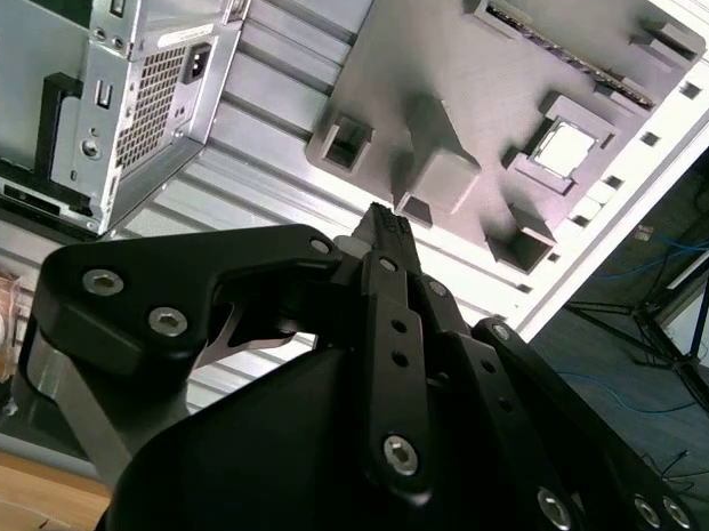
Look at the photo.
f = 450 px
does the spot at pixel (633, 78) sit further than 20 centimeters away from the lens
A) No
B) Yes
B)
How far off is the spot at pixel (118, 420) from whoever took this picture?
A) 15.3 centimeters
B) 10.1 centimeters
C) 6.7 centimeters
C)
the camera and the cpu at (565, 145) more than 50 centimeters apart?
A) Yes
B) No
B)
Does the camera see the spot at pixel (588, 171) from a shorter distance than the spot at pixel (690, 437)?
A) No
B) Yes
B)
Give the depth of the spot at pixel (152, 428) relative to the camera.
A) 14.7 centimeters
B) 6.9 centimeters
B)
How far is the spot at pixel (577, 386) located from the cpu at (565, 145)?
A) 39.1 centimeters
B) 156.6 centimeters
C) 19.6 centimeters
D) 78.3 centimeters
B)
which is deeper the spot at pixel (577, 386) or the spot at pixel (617, 175)
A) the spot at pixel (617, 175)
B) the spot at pixel (577, 386)
B)
